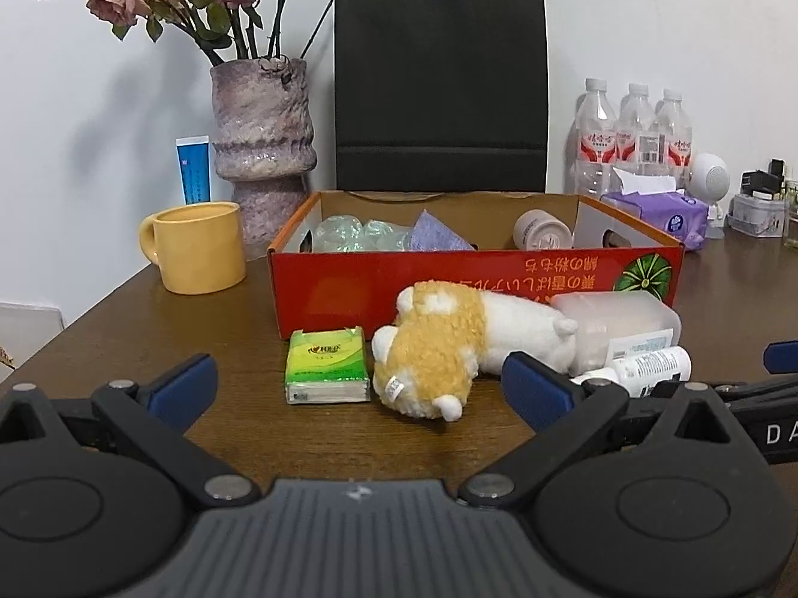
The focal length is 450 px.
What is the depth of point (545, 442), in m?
0.071
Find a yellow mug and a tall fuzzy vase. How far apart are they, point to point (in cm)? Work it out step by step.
Yellow mug: at (196, 247), depth ≈ 42.1 cm
Tall fuzzy vase: at (266, 155), depth ≈ 52.5 cm
Gap in the image plane ≈ 12.0 cm
Depth gap = 52.5 − 42.1 = 10.4 cm
Straight-line distance = √(gap in the image plane² + depth gap²) = √(12.0² + 10.4²) = 15.9 cm
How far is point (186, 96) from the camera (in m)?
0.631
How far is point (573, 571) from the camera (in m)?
0.039
